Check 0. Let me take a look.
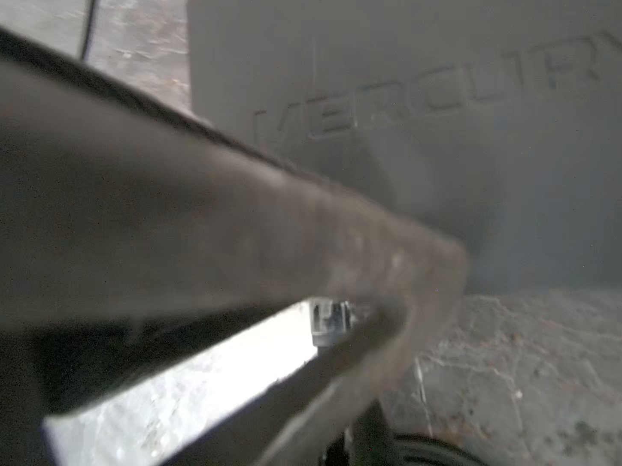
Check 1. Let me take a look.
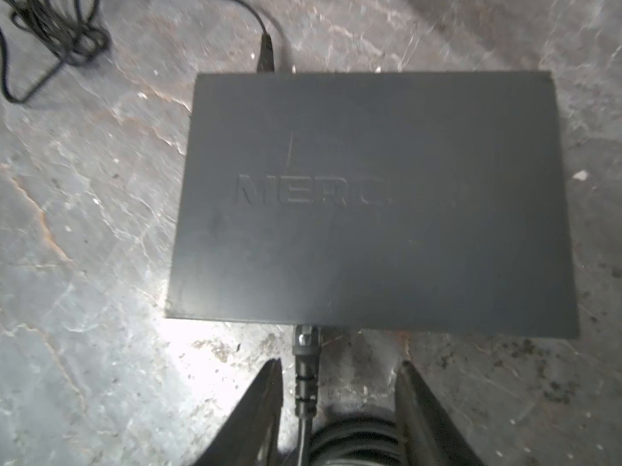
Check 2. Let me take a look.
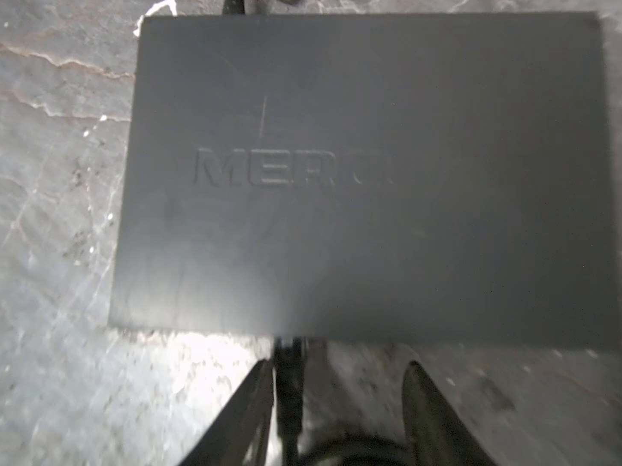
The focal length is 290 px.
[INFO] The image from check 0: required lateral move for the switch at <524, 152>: right
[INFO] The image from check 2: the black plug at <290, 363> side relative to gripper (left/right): left
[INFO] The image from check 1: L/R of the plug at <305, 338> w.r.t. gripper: left
